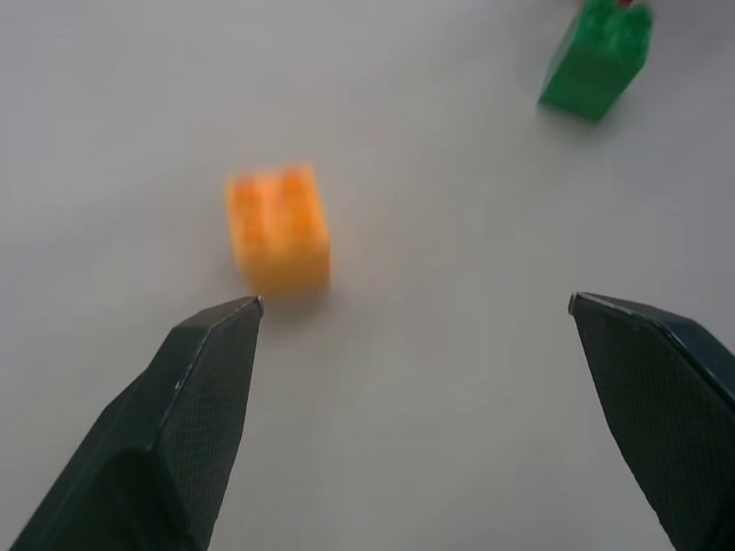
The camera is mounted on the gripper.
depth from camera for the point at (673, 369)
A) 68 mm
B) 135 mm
A
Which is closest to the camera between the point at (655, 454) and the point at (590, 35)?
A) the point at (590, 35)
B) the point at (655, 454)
B
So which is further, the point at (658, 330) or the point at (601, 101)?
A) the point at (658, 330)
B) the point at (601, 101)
B
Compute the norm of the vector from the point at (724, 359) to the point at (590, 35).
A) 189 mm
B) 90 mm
A
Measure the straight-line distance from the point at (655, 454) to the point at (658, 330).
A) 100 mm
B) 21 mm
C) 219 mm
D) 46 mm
B
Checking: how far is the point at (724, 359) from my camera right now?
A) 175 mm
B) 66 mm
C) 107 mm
B
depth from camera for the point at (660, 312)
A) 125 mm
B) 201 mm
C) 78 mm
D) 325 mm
C
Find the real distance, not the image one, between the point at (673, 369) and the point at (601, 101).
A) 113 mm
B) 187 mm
B
